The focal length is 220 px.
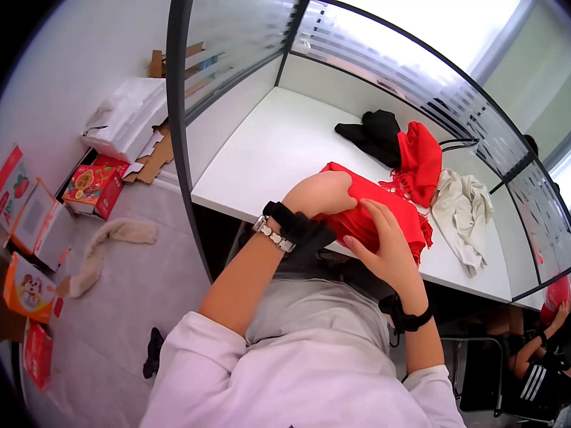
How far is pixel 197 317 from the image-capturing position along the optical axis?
247mm

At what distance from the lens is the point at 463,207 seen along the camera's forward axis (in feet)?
1.742

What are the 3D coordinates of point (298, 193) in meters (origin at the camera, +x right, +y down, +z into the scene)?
(0.016, -0.025, 0.276)

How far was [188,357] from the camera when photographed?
207mm

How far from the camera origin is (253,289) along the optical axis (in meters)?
0.262

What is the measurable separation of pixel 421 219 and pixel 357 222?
0.204m

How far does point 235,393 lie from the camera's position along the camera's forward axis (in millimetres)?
156

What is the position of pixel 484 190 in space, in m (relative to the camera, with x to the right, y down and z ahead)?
(0.687, -0.099, 0.528)

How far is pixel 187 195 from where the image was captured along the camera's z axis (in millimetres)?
356

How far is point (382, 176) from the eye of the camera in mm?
522

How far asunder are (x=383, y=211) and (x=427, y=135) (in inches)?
14.20

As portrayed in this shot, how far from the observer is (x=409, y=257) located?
29.8 cm

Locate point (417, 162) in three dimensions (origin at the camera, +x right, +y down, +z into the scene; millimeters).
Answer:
(350, -147, 503)

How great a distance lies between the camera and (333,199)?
10.94 inches

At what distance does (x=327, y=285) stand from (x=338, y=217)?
0.145 metres

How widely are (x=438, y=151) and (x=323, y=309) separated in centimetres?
52.0
